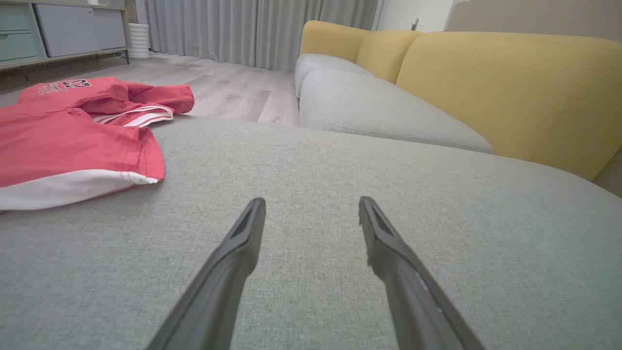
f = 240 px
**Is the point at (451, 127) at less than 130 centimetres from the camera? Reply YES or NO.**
YES

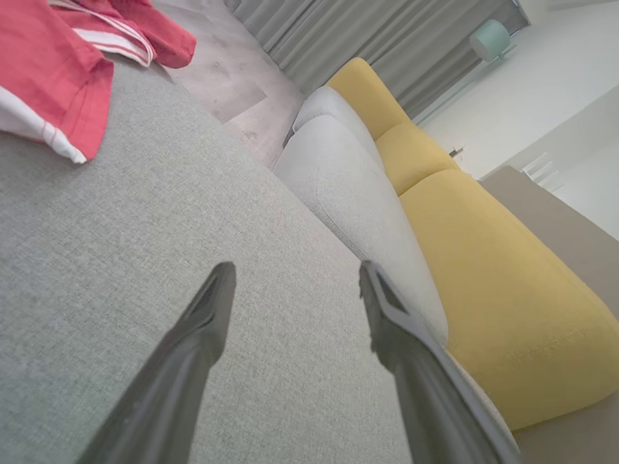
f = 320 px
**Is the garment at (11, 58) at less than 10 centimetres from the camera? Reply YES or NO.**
NO

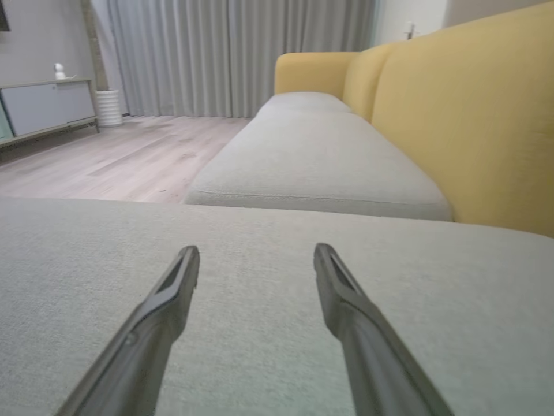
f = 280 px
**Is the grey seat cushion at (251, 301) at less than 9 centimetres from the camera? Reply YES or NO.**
NO

